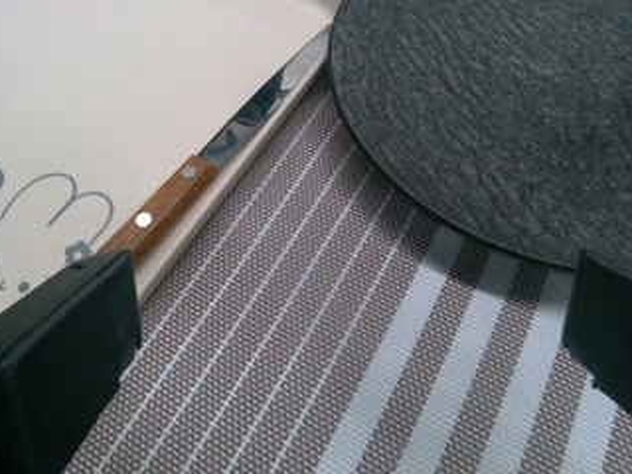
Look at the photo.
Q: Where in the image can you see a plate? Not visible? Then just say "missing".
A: (561,119)
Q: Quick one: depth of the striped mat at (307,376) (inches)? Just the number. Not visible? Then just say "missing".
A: 6
